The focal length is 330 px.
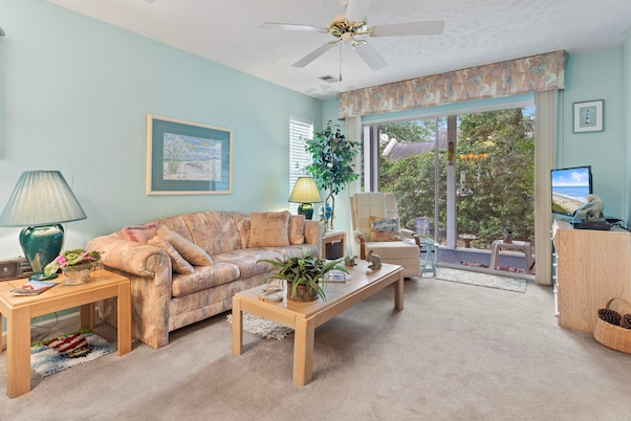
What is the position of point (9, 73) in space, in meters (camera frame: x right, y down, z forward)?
(-2.28, -1.02, 2.49)

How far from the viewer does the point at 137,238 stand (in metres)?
2.76

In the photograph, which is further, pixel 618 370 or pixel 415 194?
pixel 415 194

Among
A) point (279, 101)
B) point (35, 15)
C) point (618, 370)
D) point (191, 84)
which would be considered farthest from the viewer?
point (279, 101)

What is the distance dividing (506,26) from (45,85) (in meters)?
4.01

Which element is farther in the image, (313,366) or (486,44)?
(486,44)

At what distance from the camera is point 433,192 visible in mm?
4975

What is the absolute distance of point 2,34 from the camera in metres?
2.42

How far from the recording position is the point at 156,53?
3.37m

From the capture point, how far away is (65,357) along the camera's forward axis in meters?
2.26

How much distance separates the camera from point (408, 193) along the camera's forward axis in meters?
5.23

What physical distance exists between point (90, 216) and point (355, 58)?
3144 mm

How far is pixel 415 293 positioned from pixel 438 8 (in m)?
2.75

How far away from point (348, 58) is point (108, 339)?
3.58 m

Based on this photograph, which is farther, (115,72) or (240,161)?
(240,161)

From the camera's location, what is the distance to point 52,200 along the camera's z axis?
2.30m

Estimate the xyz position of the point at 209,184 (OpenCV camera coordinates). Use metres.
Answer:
(-1.26, -0.31, 3.94)

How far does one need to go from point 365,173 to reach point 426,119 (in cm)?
126

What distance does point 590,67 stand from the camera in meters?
3.68

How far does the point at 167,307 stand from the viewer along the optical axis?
8.05 feet

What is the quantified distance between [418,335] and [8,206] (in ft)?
9.99

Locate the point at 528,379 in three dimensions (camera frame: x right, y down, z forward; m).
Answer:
(1.29, 1.03, 2.02)

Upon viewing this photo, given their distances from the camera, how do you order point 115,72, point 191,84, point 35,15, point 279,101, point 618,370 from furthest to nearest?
point 279,101
point 191,84
point 115,72
point 35,15
point 618,370
